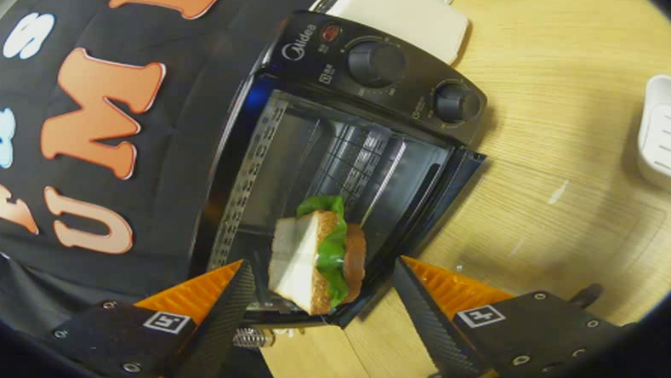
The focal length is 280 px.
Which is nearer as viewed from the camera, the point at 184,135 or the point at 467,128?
the point at 467,128

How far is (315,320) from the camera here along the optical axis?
11.13 inches

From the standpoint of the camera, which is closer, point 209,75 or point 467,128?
point 467,128

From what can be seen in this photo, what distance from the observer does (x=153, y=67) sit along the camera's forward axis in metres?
0.421

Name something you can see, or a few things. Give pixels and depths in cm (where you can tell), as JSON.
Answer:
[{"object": "cream flat block", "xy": [403, 12], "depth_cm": 21.9}, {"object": "black toaster oven", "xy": [356, 132]}, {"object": "wire rack", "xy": [356, 167]}, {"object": "wooden table", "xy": [577, 90]}]

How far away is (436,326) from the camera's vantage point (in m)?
0.087

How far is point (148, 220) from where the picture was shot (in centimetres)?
56.0

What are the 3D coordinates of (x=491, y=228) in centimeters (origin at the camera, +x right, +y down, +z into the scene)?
(11.8, 3.6, 18.7)

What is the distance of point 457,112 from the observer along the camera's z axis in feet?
0.575

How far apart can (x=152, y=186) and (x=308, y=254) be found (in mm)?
500

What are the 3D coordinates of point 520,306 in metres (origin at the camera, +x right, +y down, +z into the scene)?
(0.068, 0.051, 0.076)

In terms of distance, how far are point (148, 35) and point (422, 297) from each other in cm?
64.8

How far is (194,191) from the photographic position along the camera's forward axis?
57.1 cm

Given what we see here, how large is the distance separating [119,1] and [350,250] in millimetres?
696

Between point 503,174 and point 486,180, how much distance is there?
0.017 meters

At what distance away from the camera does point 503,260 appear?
6.63 inches

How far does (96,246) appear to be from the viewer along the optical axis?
51.8 centimetres

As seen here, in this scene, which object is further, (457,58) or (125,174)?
(125,174)
